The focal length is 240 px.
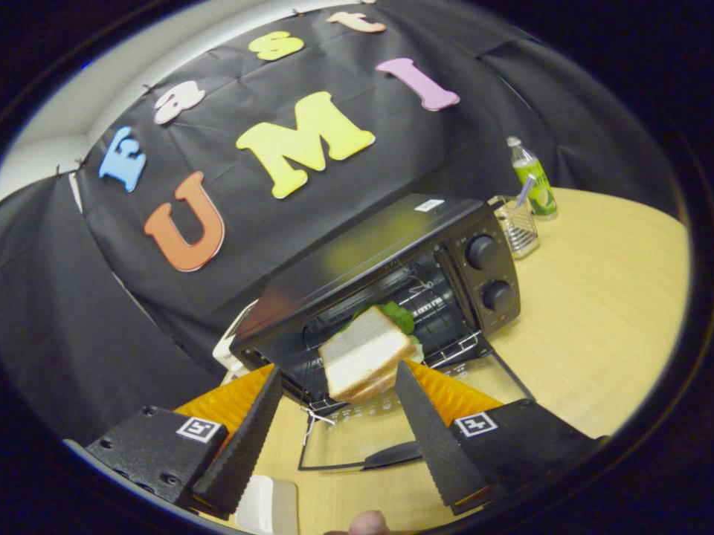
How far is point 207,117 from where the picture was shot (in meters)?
0.568

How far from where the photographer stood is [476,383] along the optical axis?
0.230 metres

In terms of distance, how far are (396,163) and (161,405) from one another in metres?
1.230

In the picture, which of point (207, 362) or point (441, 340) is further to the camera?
point (207, 362)

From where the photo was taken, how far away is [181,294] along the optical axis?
0.696 metres

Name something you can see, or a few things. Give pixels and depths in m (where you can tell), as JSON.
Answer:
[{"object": "green-labelled plastic bottle", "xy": [532, 178]}, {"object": "wire rack", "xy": [449, 334]}, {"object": "black metal toaster oven", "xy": [367, 260], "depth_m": 0.242}, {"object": "opened glass door", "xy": [372, 432]}, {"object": "pale wooden table", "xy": [598, 327]}, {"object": "clear glass jar", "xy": [516, 227]}]

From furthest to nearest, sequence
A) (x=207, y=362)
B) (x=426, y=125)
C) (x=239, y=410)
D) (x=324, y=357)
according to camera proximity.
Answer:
1. (x=207, y=362)
2. (x=426, y=125)
3. (x=324, y=357)
4. (x=239, y=410)

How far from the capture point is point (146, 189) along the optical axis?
59.9 centimetres

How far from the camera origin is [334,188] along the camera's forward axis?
0.655m

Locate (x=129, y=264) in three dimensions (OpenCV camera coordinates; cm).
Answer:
(-85.9, -2.8, 62.6)

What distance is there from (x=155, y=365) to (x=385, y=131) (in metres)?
1.205

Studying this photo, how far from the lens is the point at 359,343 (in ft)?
0.843

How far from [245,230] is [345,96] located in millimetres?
587

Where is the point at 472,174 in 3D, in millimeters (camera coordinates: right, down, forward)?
(369, -335, 657)

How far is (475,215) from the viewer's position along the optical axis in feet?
0.674

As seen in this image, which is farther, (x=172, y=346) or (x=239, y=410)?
(x=172, y=346)

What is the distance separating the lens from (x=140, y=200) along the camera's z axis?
0.605 m

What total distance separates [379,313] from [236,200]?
60.6cm
